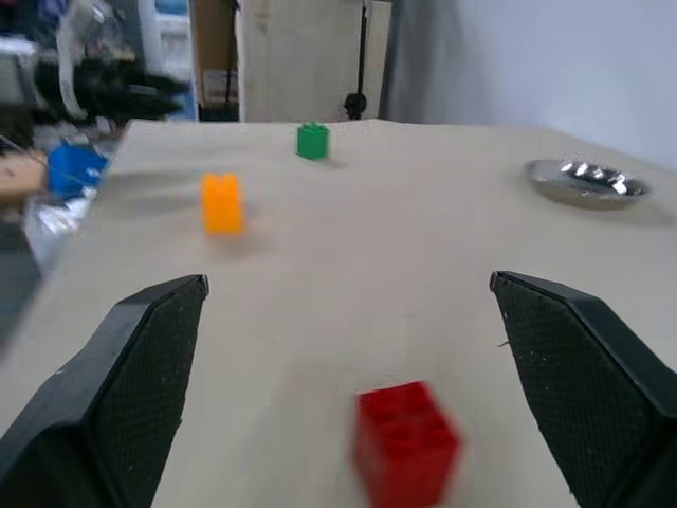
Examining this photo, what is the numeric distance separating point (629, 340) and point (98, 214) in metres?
0.41

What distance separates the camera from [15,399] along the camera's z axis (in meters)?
0.20

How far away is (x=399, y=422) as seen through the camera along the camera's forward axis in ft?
0.52

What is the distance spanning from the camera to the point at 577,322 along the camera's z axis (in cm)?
7.1

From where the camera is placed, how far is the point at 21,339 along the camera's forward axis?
0.775 ft

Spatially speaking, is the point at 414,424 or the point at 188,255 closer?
the point at 414,424

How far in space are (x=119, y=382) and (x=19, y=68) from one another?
443 millimetres

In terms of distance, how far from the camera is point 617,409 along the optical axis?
0.202 ft

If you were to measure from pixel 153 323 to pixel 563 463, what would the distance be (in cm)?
7.8

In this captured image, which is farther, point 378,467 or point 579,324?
point 378,467

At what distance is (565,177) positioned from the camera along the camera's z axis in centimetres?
56.6

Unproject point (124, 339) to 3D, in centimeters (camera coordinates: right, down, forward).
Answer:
(-3.3, 1.4, 6.6)

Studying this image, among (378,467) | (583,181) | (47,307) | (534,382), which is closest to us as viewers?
(534,382)

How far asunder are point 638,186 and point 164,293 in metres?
0.60

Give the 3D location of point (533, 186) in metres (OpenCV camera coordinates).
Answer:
(0.255, -0.082, 0.519)

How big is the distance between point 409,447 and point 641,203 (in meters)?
0.52

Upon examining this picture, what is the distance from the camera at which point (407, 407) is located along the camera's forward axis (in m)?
0.16

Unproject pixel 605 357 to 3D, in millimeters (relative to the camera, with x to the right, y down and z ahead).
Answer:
(43, 16, 64)

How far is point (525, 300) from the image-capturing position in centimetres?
8.9

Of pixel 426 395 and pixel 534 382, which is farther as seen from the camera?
pixel 426 395

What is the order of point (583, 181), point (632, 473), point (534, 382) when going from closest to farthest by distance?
point (632, 473), point (534, 382), point (583, 181)

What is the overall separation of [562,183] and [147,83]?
51.2cm

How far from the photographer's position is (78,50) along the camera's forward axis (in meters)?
0.39
